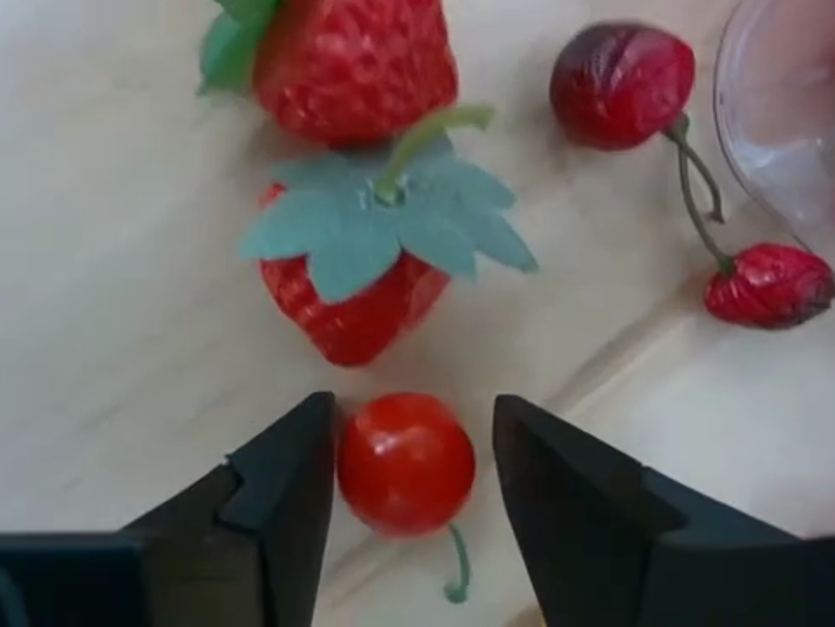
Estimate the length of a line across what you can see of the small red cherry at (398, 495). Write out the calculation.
Real span: about 2.1 cm
Endpoints: (341, 493), (467, 499)
Apparent span = sqrt((467 - 341)^2 + (499 - 493)^2) = 126 px
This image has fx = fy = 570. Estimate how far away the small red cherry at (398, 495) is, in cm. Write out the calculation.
Depth = focal length * real span / apparent span = 570 * 2.1 / 126 = 9.5 cm
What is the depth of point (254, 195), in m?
0.100
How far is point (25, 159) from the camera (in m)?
0.092
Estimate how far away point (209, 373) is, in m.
0.104
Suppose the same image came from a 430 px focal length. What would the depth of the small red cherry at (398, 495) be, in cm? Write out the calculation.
Depth = focal length * real span / apparent span = 430 * 2.1 / 126 = 7.2 cm
